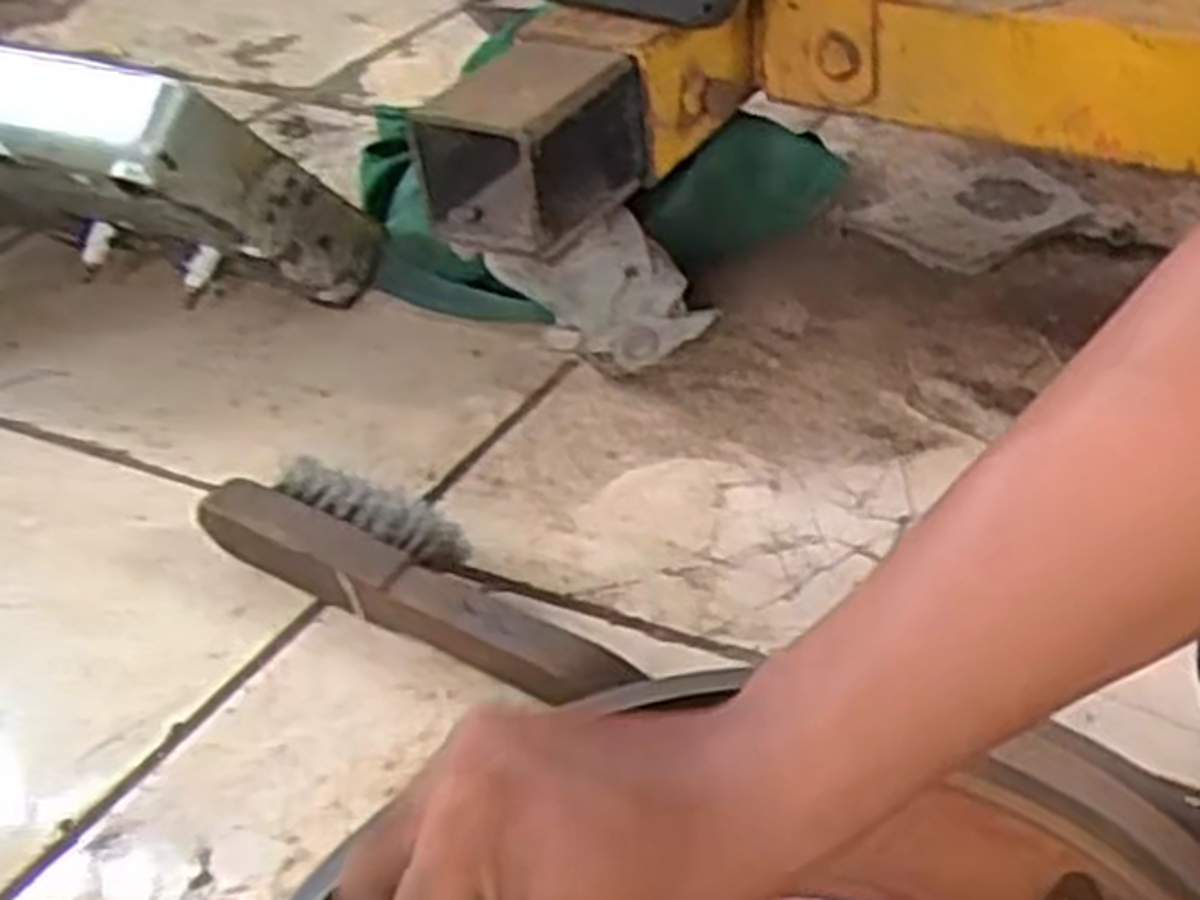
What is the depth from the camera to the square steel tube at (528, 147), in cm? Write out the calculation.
Opposite edges: (411, 147), (649, 147)
Actual span across the line of sight: about 11.2 cm
Span in pixels = 649 - 411 = 238 px
Focal length: about 1330 px
Depth = focal length * actual span / span in pixels = 1330 * 11.2 / 238 = 62.6 cm
